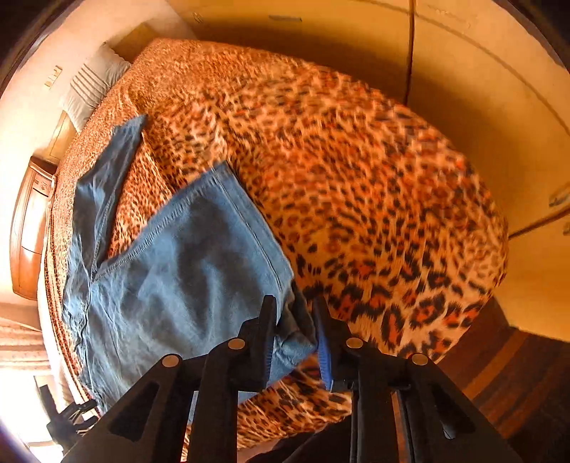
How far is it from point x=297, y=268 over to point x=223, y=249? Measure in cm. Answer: 5.6 cm.
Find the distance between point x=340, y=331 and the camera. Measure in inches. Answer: 3.4 in.
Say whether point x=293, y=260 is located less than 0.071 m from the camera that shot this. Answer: No.
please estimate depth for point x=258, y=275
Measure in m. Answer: 0.144 m.
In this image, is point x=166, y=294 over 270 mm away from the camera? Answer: No.
